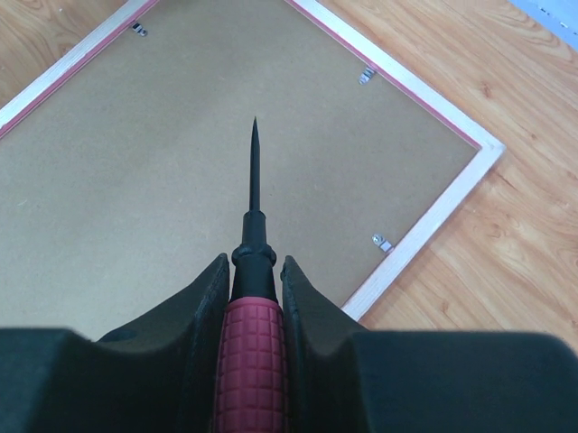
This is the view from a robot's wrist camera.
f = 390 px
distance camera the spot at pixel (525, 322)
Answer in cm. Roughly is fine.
30 cm.
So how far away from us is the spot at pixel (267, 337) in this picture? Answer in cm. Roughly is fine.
11 cm.
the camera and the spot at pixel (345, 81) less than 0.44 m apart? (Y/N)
Y.
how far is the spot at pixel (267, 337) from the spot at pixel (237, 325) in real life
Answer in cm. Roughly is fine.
1 cm.
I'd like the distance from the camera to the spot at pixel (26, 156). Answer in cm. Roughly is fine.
32 cm.
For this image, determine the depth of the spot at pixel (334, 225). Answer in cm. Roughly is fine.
31 cm.
